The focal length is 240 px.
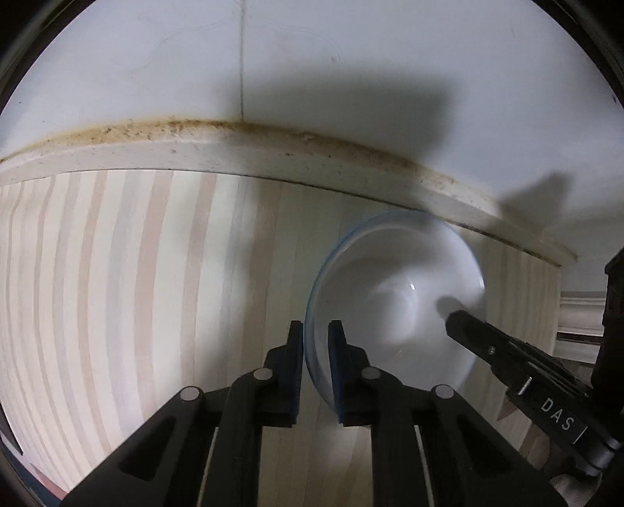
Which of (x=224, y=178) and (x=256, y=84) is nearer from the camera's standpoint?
(x=256, y=84)

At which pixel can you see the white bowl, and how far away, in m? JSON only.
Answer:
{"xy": [394, 296], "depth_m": 0.151}

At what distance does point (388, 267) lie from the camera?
0.149 meters

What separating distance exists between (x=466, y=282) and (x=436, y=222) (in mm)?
43

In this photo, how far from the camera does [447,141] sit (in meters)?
0.133

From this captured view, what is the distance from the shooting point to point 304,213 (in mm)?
165

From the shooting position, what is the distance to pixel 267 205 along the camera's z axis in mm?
160

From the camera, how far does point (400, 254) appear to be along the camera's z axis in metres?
0.142

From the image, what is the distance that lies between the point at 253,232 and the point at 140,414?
0.182 meters

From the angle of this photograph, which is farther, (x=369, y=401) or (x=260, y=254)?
(x=260, y=254)

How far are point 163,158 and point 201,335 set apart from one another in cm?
13.1

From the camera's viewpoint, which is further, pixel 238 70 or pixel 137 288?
pixel 137 288

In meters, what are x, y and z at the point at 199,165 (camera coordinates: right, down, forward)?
(-0.081, -0.070, 0.147)

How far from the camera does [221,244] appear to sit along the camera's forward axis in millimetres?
152

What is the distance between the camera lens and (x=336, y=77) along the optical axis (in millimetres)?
98

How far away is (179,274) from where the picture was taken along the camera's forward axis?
14.5 cm

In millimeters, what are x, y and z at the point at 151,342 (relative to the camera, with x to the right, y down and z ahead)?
(-118, 58, 137)

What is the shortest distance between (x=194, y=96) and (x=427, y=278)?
19.4 cm
